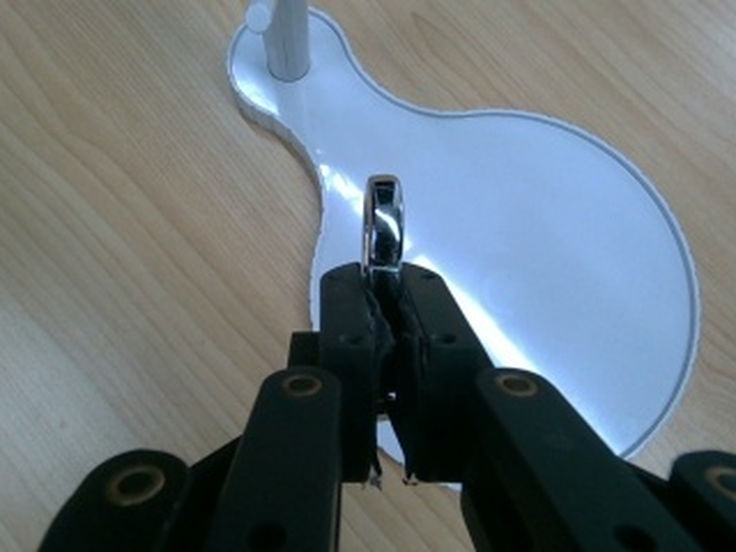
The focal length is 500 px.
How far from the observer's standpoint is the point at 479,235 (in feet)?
0.742

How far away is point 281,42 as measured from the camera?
0.677 ft

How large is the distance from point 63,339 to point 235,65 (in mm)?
150

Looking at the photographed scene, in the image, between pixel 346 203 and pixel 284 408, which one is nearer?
pixel 284 408

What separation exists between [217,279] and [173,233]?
1.20 inches

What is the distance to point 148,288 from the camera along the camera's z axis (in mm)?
224

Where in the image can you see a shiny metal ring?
(382, 226)

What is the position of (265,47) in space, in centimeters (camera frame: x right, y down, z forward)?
(-4.5, -10.0, 21.5)

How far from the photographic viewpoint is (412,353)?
0.084 metres

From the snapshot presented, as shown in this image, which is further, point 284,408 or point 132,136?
point 132,136

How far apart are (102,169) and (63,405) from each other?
0.111 meters

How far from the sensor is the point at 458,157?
0.759ft

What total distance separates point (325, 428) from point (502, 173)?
0.633ft

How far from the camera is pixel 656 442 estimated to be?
0.750ft

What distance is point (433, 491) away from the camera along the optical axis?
219 millimetres

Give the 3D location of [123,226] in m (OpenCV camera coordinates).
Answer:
(-0.115, -0.023, 0.228)

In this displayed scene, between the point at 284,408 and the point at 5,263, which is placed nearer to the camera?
the point at 284,408

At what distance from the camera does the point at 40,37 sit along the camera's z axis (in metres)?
0.239
